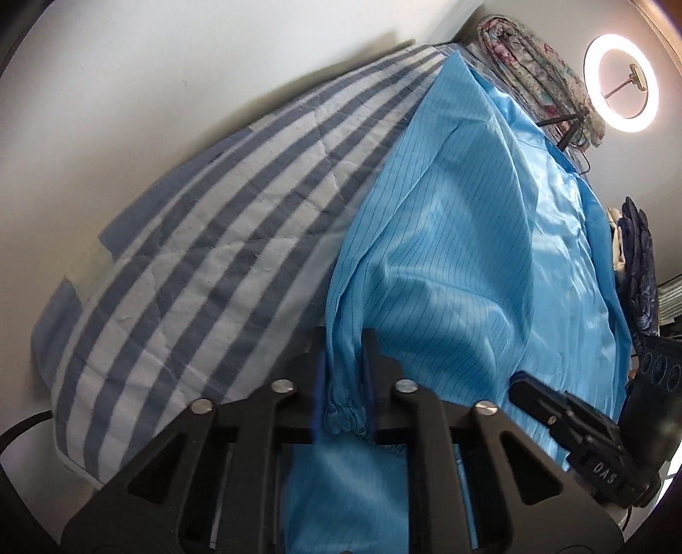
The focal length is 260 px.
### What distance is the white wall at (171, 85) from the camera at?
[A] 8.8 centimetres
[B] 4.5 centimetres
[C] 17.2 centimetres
A

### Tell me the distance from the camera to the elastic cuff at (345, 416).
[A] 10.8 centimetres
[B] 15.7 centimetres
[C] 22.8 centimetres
A

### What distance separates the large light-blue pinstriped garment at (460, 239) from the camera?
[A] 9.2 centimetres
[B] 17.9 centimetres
B

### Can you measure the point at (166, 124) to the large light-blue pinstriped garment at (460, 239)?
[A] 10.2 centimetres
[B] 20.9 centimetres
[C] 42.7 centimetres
B

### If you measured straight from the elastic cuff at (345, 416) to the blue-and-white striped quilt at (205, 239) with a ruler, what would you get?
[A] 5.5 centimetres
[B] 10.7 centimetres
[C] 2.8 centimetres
B

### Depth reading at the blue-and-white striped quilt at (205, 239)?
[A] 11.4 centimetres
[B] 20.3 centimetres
A

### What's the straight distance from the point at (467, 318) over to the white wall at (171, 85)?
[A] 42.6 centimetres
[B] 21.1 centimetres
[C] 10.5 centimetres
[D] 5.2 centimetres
B

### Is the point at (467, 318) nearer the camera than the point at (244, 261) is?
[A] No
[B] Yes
A

